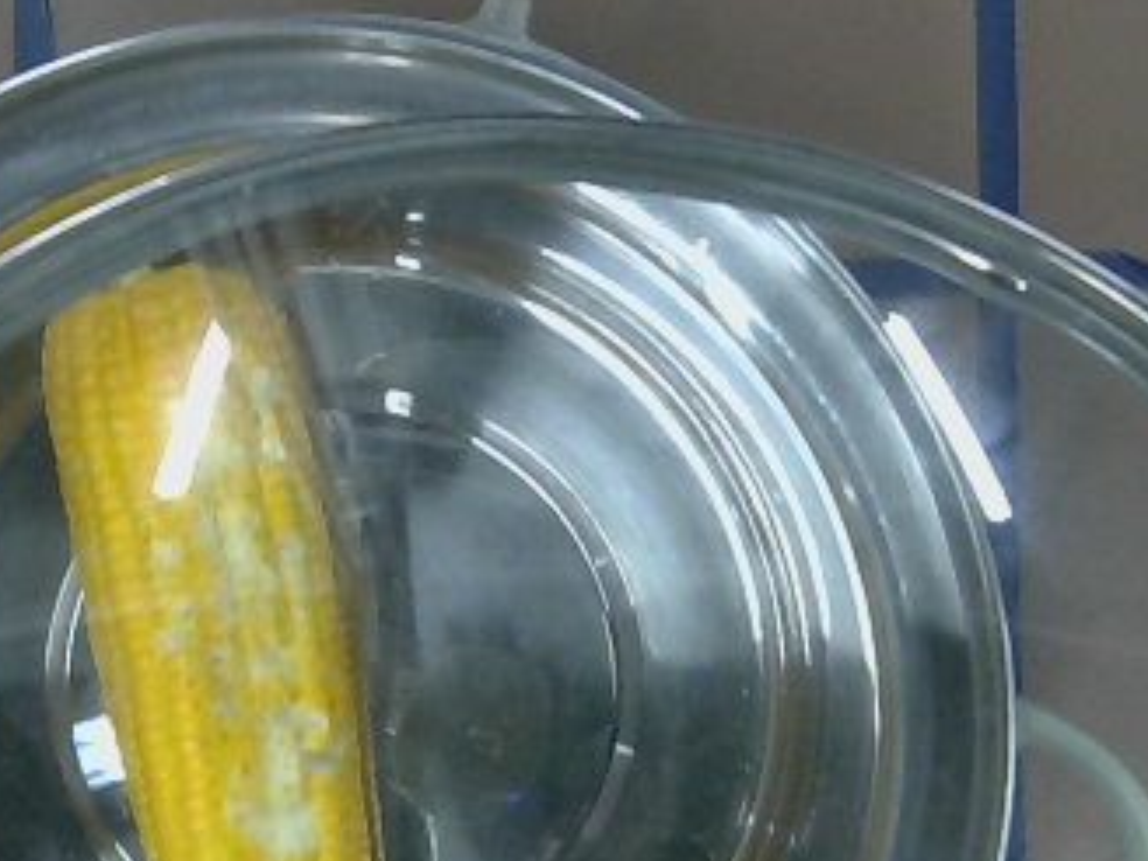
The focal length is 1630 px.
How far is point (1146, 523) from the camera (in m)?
0.404
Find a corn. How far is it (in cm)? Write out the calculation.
Pixel: (222, 635)
Edges: (104, 693), (354, 644)
Size in pixels = √((354 - 104)² + (693 - 644)²) = 255 px
True size ≈ 5.0 cm
Distance from the camera = focal length × true size / size in pixels = 1630 × 5.0 / 255 = 32.0 cm
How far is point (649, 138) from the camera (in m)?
0.190
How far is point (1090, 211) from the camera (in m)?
0.405
